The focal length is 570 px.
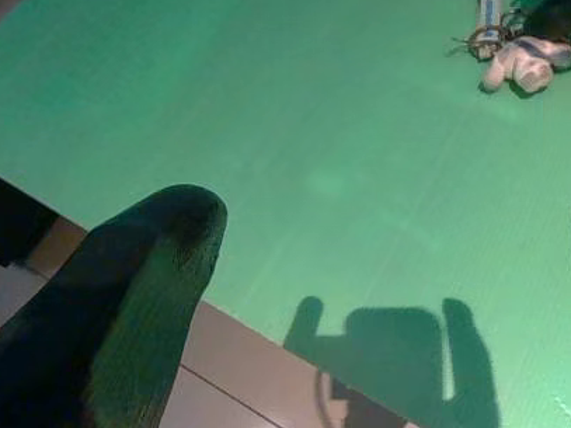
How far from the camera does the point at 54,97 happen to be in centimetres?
45.0

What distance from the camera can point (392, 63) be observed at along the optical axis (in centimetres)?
36.7

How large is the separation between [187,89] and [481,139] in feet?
0.691

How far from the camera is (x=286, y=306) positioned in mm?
320

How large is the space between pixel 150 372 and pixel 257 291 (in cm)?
25.2

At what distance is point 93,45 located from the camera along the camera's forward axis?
0.464m

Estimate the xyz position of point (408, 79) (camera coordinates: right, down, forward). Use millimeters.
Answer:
(80, -87, 358)

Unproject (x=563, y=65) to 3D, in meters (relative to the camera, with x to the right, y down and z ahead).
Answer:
(0.166, -0.089, 0.321)

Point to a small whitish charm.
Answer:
(519,65)

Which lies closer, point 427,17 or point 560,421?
point 560,421

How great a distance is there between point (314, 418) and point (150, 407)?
79.0 cm

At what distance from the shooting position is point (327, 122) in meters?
0.363

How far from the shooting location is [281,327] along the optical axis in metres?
0.316

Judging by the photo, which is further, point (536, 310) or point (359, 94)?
point (359, 94)

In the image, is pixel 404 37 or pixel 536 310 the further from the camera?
pixel 404 37

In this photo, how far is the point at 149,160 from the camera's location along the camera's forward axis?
1.293 ft

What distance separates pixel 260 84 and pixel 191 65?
2.47 inches

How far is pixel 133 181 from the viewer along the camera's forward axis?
15.36 inches
